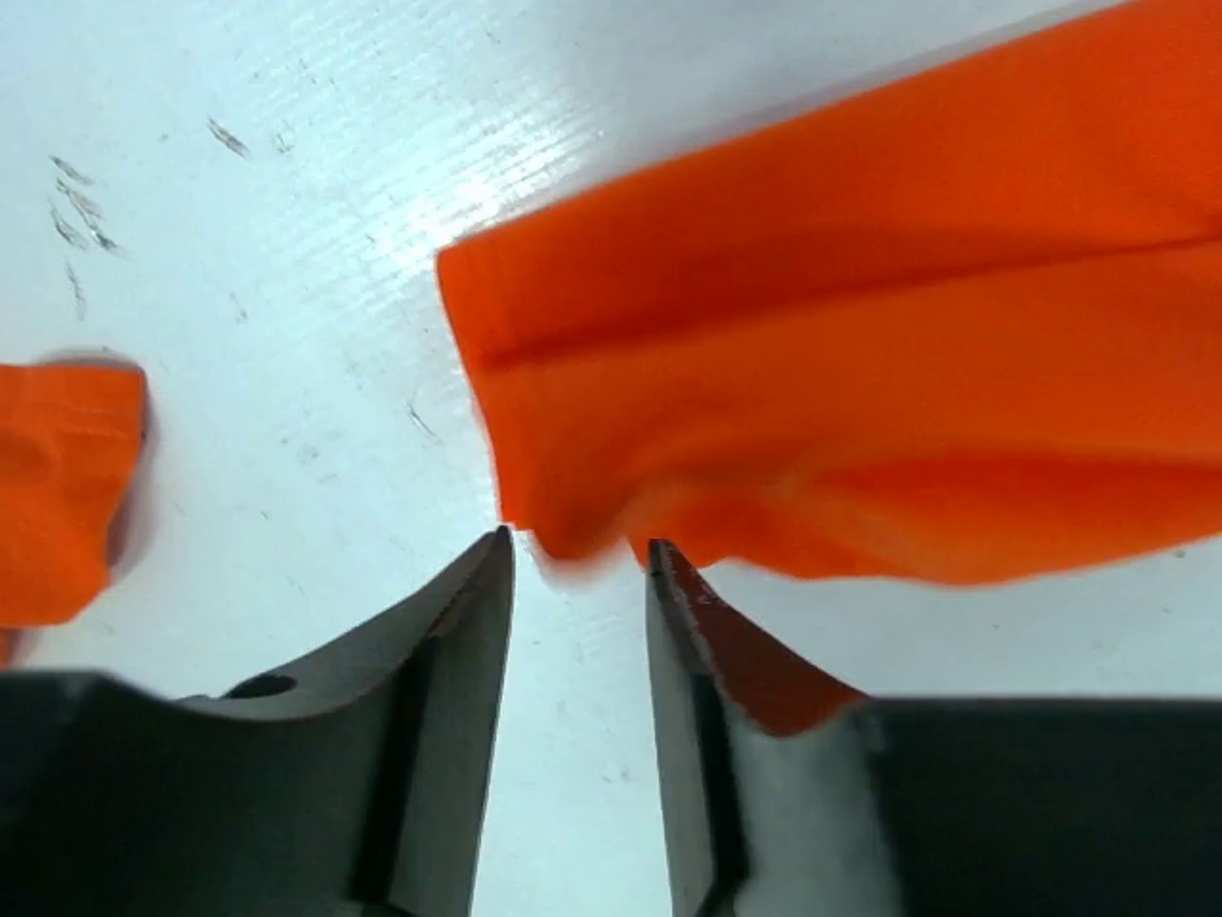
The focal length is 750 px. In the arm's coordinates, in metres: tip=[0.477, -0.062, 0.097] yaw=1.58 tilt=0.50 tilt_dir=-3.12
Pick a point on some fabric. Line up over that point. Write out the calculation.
Fabric: at (898, 333)
Where the gripper would land: (592, 428)
Error right in the image ≈ 0.083 m
Error up in the image ≈ 0.029 m
Image right, in the arm's axes = (cos(yaw), sin(yaw)) = (cos(1.58), sin(1.58)) = (-0.009, 1.000)
Image up, in the arm's axes = (-sin(yaw), cos(yaw)) = (-1.000, -0.009)
Move = error right * image right + error up * image up = 0.083 * (-0.009, 1.000) + 0.029 * (-1.000, -0.009) = (-0.030, 0.083) m
New position = tip + move = (0.477, -0.062) + (-0.030, 0.083) = (0.447, 0.021) m
Distance to move = sqrt((-0.030)^2 + 0.083^2) = 0.088 m
Lined up already (within 0.02 m)? 0.088 >= 0.02, so no
